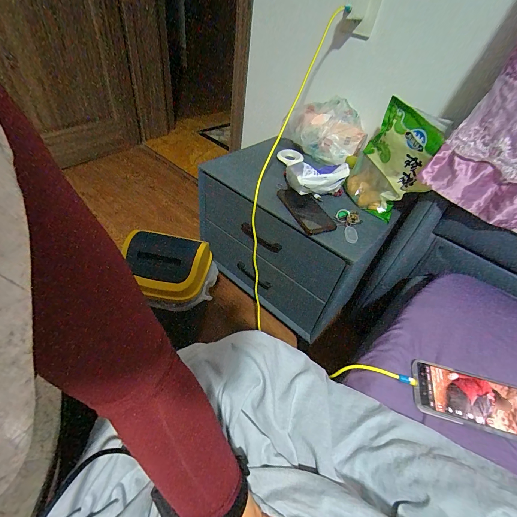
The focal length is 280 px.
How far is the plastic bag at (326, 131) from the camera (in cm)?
85.9
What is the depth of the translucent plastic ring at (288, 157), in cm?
83.8
